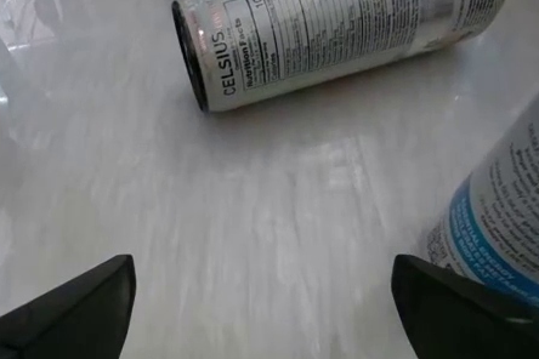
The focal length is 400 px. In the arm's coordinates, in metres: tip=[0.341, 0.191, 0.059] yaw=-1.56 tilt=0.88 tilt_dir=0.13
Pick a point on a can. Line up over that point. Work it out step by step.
Can: at (268, 43)
Where the gripper would land: (276, 329)
Offset right in the picture ≈ 0.004 m
Offset up in the picture ≈ 0.113 m
Picture right, in the arm's axes = (cos(yaw), sin(yaw)) = (cos(-1.56), sin(-1.56)) = (0.011, -1.000)
Picture up, in the arm's axes = (-sin(yaw), cos(yaw)) = (1.000, 0.011)
Move = offset right · picture right + offset up · picture up = 0.004 · (0.011, -1.000) + 0.113 · (1.000, 0.011) = (0.113, -0.003) m
Goal = tip + move = (0.341, 0.191) + (0.113, -0.003) = (0.454, 0.188) m
Length of the move = √(0.113² + (-0.003)²) = 0.113 m
Lined up to begin with (within 0.02 m)? 0.113 ≥ 0.02, so no
